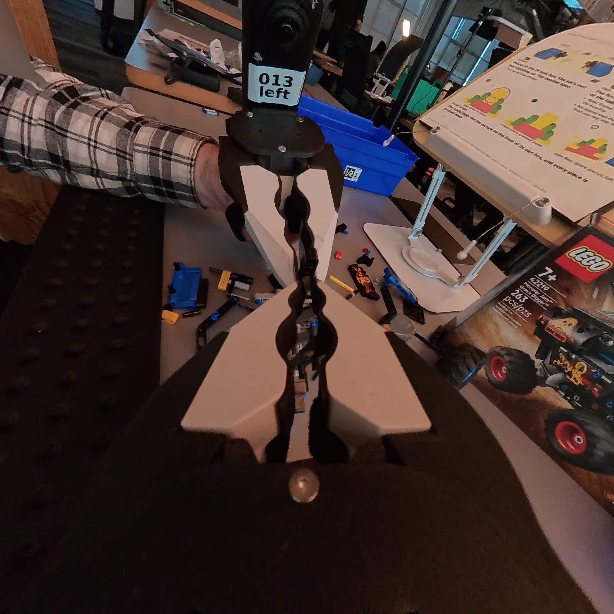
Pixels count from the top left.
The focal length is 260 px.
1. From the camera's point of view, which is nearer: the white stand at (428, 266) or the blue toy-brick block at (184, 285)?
The blue toy-brick block
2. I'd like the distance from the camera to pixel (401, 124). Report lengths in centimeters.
220.5 centimeters
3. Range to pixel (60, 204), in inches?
10.2 inches
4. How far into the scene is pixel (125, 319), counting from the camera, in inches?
8.0 inches
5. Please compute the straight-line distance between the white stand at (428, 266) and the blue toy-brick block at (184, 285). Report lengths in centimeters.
39.6 centimeters
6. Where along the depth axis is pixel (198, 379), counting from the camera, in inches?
3.0 inches
